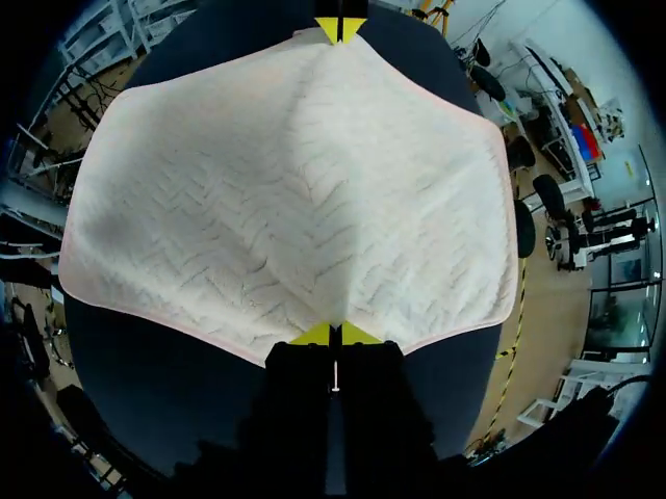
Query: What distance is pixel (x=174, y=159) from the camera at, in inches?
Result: 6.9 in.
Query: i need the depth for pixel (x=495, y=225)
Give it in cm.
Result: 26.0 cm.
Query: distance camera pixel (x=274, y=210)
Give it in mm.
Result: 191 mm.
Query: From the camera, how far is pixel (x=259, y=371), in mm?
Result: 180 mm.
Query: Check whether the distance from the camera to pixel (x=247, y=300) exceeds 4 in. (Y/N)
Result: Y.
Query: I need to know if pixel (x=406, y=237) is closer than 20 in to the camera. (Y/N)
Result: Y.
